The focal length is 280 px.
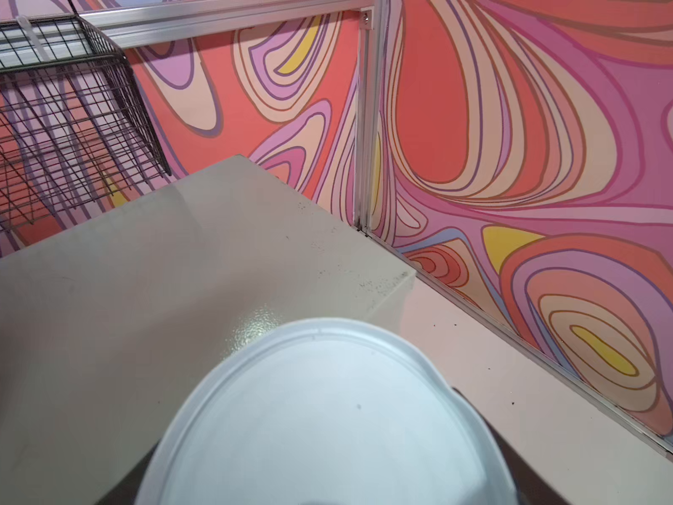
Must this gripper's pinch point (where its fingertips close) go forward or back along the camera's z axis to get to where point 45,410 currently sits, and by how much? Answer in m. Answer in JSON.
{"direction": "forward", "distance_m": 0.029}

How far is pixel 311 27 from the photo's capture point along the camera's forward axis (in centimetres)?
44.5

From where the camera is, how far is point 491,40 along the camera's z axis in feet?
1.26

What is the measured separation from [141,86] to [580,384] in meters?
0.81

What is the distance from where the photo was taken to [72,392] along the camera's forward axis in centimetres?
12.9

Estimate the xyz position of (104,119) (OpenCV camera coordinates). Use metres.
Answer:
(-0.286, -0.153, 0.334)

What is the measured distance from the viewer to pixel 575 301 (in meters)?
0.46

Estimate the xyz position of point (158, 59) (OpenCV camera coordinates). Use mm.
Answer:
(-223, -226, 341)

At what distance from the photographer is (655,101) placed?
0.30 meters

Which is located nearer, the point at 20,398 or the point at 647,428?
the point at 20,398

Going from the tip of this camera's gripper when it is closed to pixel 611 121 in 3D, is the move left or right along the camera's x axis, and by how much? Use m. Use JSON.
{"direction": "right", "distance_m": 0.322}

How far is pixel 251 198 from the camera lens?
23.0 centimetres

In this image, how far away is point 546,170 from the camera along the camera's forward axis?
1.332 ft

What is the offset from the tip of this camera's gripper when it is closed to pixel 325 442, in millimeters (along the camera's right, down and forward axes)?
(1, -10, -31)

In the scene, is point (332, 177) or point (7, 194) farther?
point (332, 177)

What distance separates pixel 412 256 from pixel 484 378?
304 mm

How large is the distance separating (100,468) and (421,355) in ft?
0.43

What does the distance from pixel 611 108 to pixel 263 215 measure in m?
0.41

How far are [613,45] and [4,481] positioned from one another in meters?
0.55

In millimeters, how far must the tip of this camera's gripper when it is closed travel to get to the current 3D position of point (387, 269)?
96

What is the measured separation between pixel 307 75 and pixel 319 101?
5.1 centimetres

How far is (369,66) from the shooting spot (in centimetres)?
51.9

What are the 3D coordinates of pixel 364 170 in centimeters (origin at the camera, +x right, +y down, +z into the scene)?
(6.5, -17.9, 65.5)

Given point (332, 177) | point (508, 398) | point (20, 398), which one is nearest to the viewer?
point (20, 398)

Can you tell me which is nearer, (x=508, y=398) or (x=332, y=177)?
(x=508, y=398)

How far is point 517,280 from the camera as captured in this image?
52.2 cm

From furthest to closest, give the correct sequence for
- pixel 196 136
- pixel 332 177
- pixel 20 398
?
1. pixel 332 177
2. pixel 196 136
3. pixel 20 398
